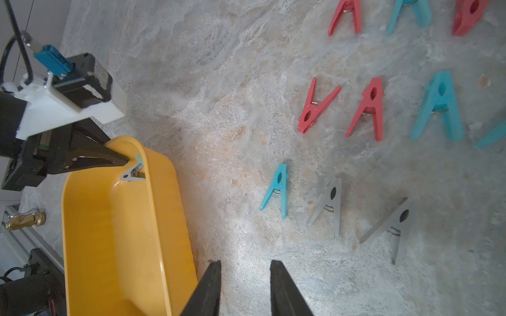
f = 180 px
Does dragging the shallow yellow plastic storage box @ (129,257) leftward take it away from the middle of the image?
yes
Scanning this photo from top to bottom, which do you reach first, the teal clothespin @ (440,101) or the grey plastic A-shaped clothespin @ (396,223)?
the teal clothespin
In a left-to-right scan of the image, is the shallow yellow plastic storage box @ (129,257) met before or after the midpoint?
before
